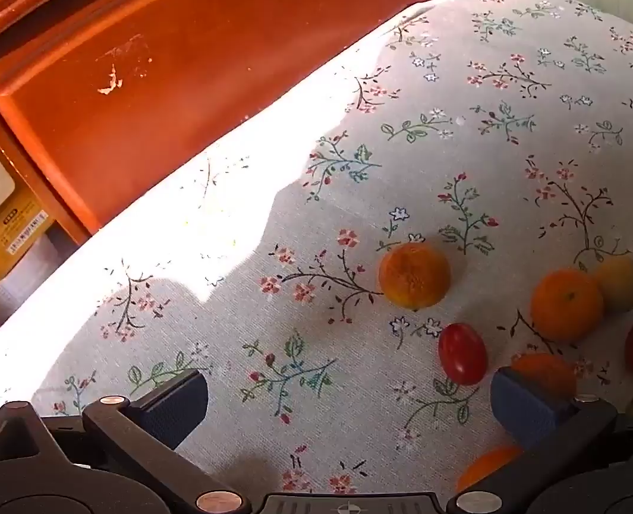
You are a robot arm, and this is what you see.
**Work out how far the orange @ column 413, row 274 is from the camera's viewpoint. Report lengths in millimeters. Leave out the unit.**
180

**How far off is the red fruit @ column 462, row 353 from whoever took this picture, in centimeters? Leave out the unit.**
16.7

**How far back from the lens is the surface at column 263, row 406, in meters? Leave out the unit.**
0.184

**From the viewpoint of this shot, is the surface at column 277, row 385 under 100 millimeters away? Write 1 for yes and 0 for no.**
0

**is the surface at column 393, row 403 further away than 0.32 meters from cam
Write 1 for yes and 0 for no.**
0

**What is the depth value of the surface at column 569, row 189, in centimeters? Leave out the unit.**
21.8

